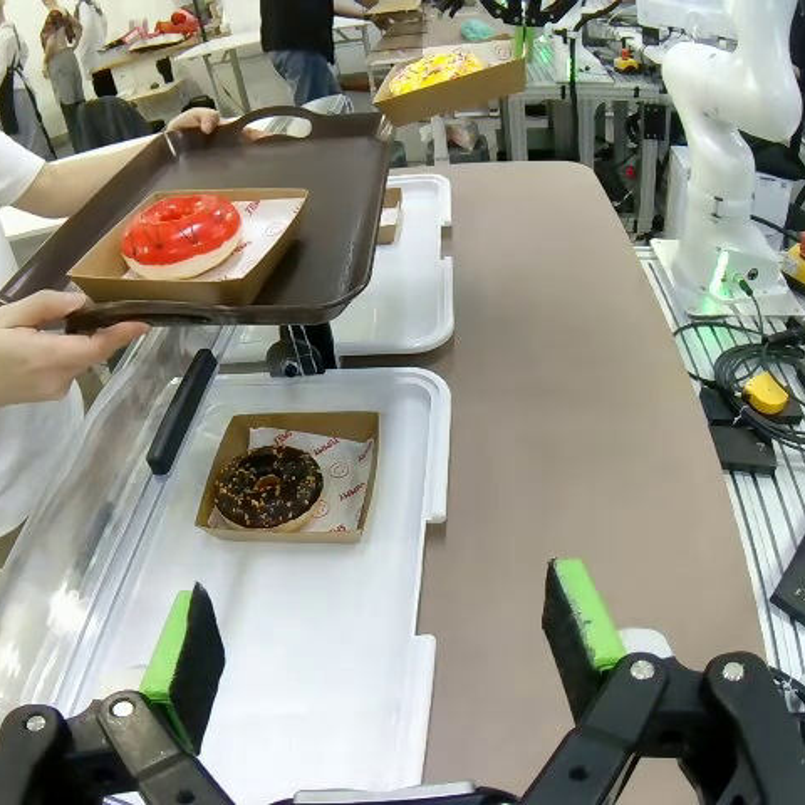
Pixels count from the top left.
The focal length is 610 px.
Measured from the camera, the carton @ (358, 426) is 555 millimetres away.
The chocolate donut @ (269, 490) is roughly 91 millimetres across.
Out of the red donut @ (180, 235) and the dark serving tray, closest to the camera is the red donut.
The chocolate donut @ (269, 490) appears at a camera distance of 506 millimetres.
